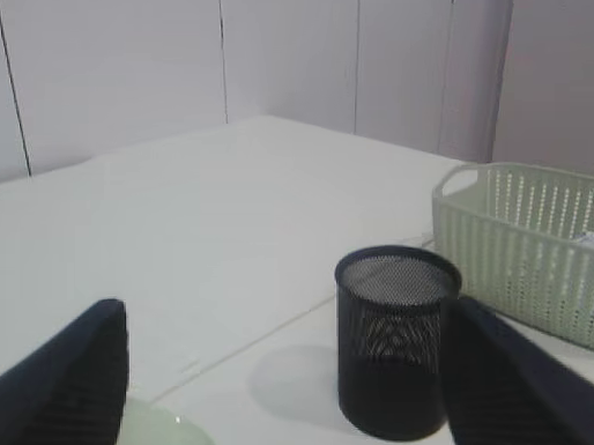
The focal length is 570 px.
Relative to where the gripper currently aims, the pen holder at [395, 339] lies 71 mm to the right and 142 mm down.
The remaining forward travel before the fingers are even with the basket at [546, 247] is 300 mm.
For alignment with the basket at [546, 247], the direction of travel is right.
For the fingertips to be even with the pen holder at [395, 339], the arm must advance 196 mm.
